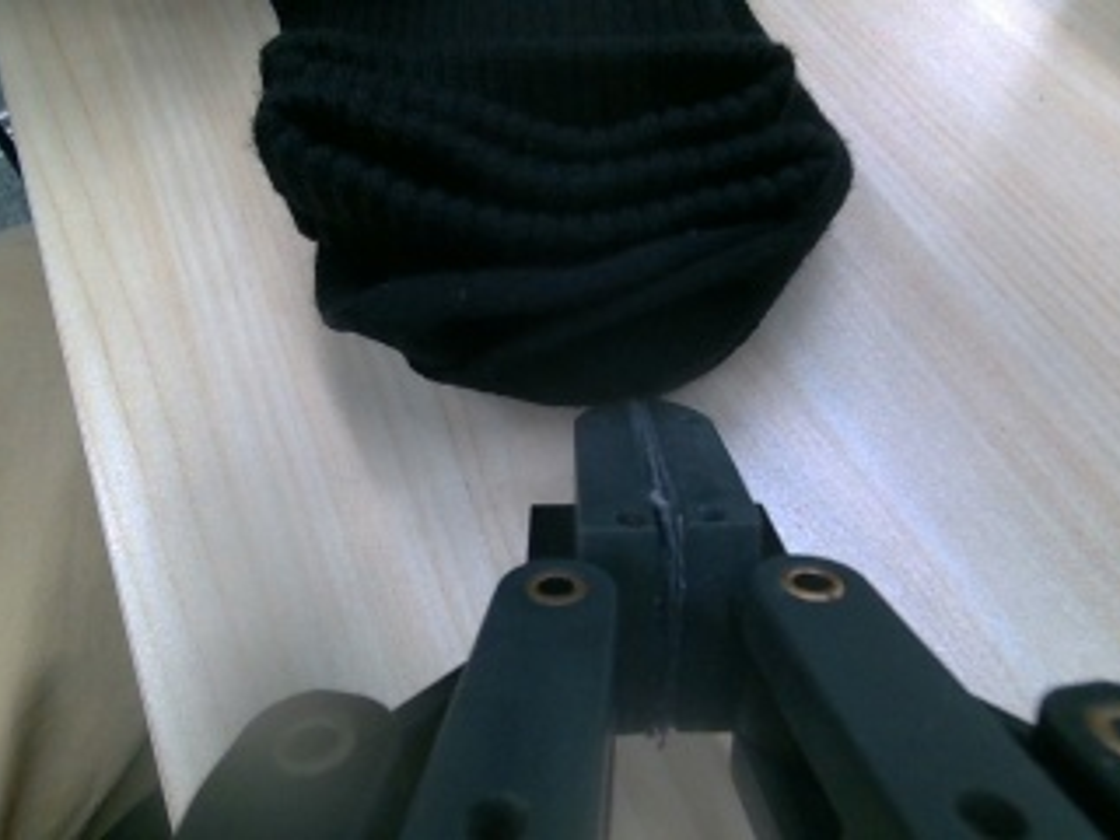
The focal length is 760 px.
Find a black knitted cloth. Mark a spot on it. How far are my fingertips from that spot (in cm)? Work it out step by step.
Where the fingertips would meet: at (629, 463), depth ≈ 11.2 cm
Black knitted cloth: at (558, 166), depth ≈ 11.5 cm
Forward = object depth - fingertip depth = 11.5 - 11.2 = 0.3 cm
Right of the fingertips ≈ -1.1 cm
Down from the fingertips ≈ -4.5 cm
Total distance = √(forward² + right² + down²) = √(0.3² + (-1.1)² + (-4.5)²) = 4.6 cm
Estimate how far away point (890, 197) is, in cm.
13.3
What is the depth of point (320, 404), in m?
0.128
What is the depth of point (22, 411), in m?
0.208
